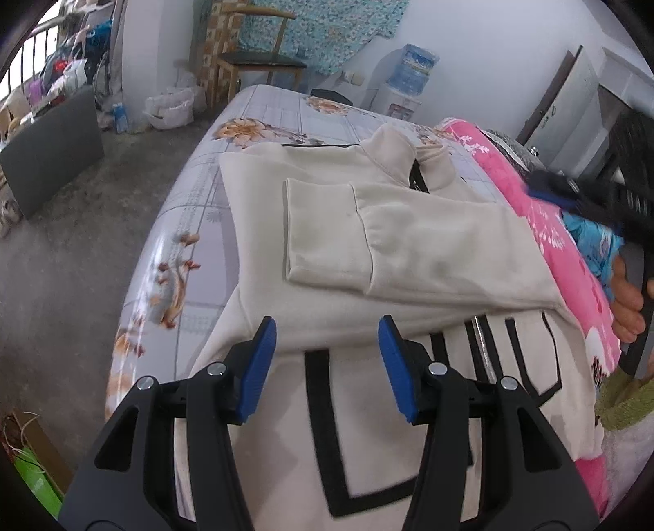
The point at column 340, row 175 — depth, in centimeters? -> It's about 29.1 cm away.
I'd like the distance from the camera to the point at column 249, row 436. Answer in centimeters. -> Roughly 11.4 cm.
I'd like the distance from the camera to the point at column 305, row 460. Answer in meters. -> 0.114 m.
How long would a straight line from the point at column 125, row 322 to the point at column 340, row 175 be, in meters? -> roughly 0.269 m
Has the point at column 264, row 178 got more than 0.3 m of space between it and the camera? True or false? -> false
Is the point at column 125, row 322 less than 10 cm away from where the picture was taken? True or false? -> false
